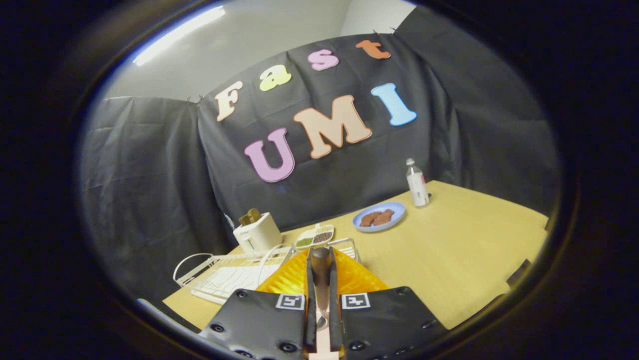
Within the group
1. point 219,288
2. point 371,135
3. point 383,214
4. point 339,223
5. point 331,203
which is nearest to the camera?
point 219,288

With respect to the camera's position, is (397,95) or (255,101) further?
(255,101)

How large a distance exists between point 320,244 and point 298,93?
0.959 m

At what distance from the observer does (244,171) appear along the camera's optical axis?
3.245ft

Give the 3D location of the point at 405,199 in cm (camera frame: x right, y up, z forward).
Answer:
(36.8, -6.9, 66.9)

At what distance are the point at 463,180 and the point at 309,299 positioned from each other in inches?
40.69

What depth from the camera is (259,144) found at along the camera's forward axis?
0.949 metres

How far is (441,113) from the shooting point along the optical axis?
2.174 ft

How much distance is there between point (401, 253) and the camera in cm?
33.2

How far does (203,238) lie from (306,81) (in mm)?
1324

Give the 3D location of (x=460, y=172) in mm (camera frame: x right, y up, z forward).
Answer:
(774, 89, 686)

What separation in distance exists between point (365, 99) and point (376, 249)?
0.855m

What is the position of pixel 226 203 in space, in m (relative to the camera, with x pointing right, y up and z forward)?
(-0.696, -0.143, 1.028)

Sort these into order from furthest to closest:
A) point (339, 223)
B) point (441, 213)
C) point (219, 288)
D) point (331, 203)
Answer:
point (331, 203) → point (339, 223) → point (441, 213) → point (219, 288)

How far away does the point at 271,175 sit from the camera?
95.8cm

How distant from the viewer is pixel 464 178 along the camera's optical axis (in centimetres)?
68.6

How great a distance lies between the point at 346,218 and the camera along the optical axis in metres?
0.732

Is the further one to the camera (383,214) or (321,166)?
(321,166)

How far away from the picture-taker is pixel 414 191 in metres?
0.512

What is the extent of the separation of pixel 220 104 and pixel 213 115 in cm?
12.2

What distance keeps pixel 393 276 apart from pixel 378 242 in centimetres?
16.5

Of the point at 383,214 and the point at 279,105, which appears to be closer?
the point at 383,214

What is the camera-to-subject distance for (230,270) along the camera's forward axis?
447 mm
